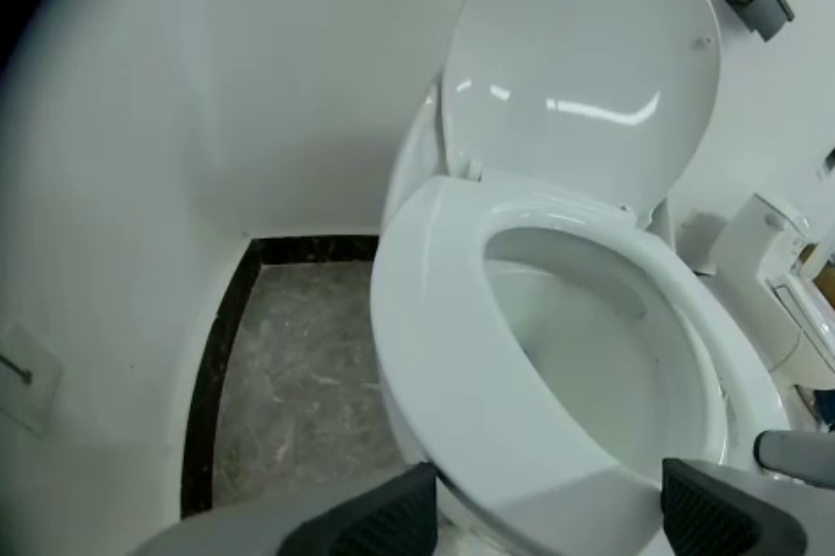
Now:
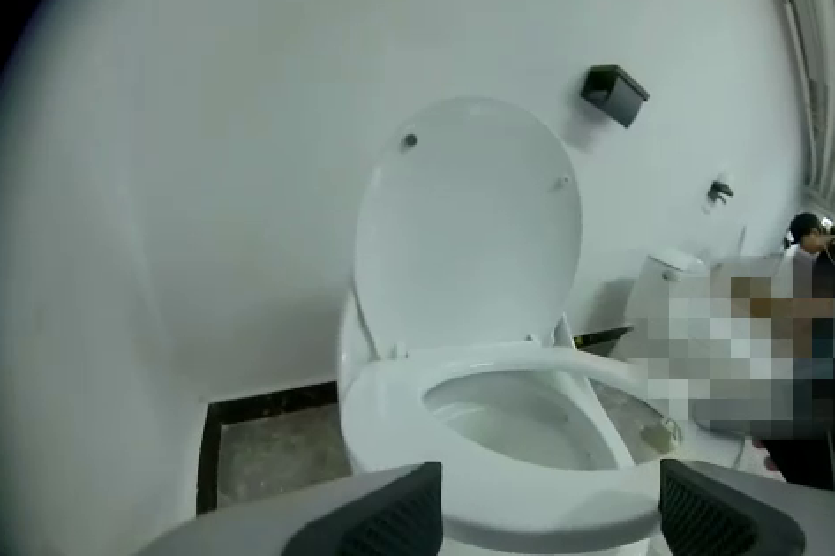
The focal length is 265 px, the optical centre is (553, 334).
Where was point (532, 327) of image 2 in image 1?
[629, 198]
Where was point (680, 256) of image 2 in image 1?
[788, 207]
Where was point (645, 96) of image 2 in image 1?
[790, 15]
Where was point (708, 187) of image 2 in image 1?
[828, 151]
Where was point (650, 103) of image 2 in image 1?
[793, 27]
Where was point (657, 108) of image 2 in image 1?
[797, 38]
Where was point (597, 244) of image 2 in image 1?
[701, 163]
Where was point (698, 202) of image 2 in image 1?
[814, 162]
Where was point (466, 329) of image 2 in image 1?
[555, 172]
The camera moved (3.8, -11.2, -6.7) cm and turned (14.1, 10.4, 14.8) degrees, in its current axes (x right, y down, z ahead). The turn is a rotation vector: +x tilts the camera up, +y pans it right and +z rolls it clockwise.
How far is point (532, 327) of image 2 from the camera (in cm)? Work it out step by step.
In image 1: (629, 198)
Lens distortion: too large to triangulate
Estimated depth ~ 49.8 cm
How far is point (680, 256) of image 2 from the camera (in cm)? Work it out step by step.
In image 1: (788, 207)
Lens distortion: too large to triangulate
Estimated depth ~ 103.5 cm
